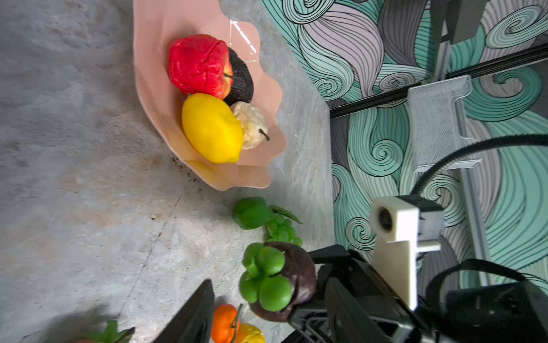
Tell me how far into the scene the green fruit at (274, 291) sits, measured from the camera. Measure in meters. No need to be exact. Maybe 0.13 m.
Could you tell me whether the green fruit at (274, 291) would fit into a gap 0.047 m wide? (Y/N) Y
